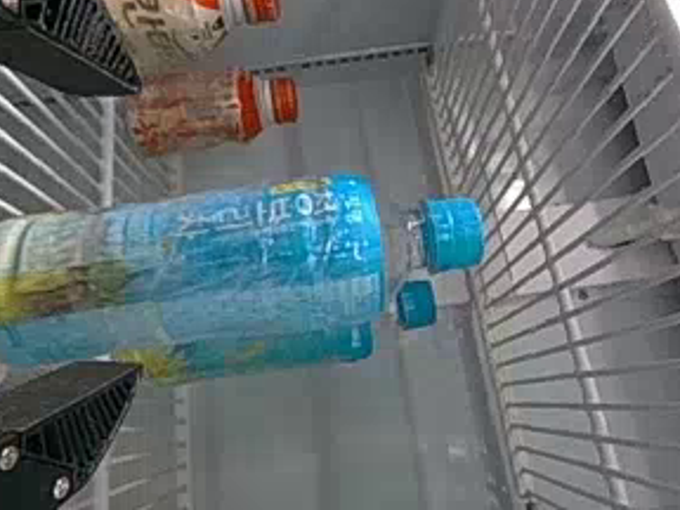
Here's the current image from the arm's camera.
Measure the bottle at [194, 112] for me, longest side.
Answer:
5.0 inches
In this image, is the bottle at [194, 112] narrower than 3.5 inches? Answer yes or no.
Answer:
yes
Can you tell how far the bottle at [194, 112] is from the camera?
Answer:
15.3 inches
